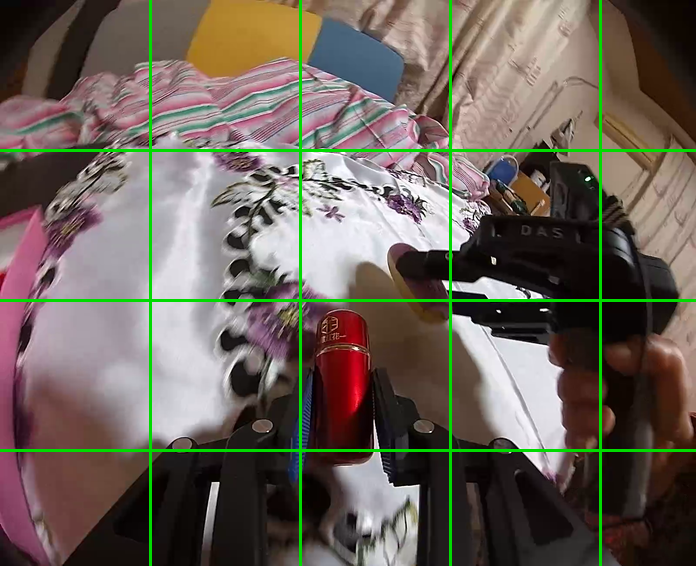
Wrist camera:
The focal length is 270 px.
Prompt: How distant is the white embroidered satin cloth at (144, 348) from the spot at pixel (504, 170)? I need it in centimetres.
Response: 227 cm

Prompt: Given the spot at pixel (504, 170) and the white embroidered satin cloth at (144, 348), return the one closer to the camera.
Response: the white embroidered satin cloth at (144, 348)

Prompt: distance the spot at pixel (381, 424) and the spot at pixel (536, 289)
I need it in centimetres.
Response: 11 cm

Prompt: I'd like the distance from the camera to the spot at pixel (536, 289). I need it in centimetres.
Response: 12 cm

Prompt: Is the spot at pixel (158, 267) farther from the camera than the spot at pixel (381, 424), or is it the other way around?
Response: the spot at pixel (158, 267)

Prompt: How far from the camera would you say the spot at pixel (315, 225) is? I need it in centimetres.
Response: 23 cm

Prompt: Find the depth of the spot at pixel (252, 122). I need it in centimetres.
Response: 45 cm

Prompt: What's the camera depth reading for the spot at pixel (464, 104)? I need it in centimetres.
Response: 90 cm

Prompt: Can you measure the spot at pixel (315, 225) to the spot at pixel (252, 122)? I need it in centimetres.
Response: 42 cm

